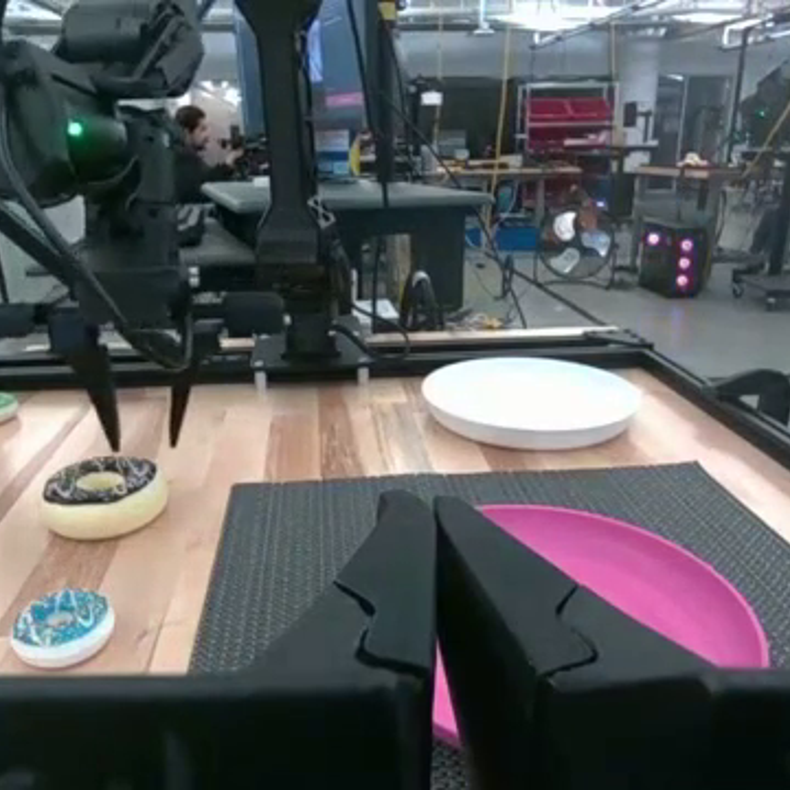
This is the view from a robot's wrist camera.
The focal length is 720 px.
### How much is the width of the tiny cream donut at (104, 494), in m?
0.076 m

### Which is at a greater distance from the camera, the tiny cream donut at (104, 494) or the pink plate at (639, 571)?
the tiny cream donut

